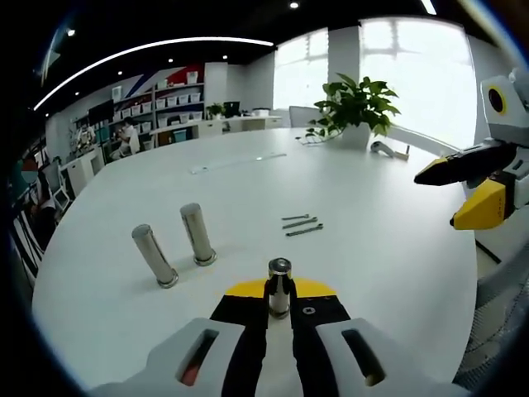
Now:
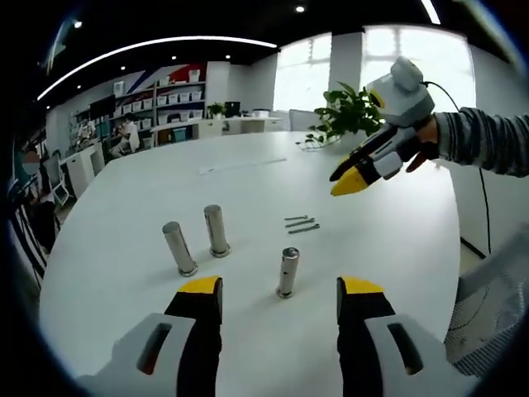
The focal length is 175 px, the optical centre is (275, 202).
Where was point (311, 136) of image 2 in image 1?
[311, 131]
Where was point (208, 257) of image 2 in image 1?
[191, 265]
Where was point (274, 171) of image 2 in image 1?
[271, 167]
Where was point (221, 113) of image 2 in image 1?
[221, 114]
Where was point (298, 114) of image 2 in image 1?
[298, 110]
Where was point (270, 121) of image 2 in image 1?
[271, 119]
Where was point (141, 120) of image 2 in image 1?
[141, 123]
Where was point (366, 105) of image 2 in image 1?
[368, 97]
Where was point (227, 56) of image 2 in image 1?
[224, 57]
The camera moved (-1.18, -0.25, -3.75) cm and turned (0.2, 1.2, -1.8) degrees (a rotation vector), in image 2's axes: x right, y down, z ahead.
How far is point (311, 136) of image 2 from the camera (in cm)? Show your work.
In image 1: (311, 131)
Lens distortion: too large to triangulate
Estimated depth: about 72.3 cm
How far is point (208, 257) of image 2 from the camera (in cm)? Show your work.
In image 1: (191, 265)
Lens distortion: too large to triangulate
Estimated depth: about 20.1 cm
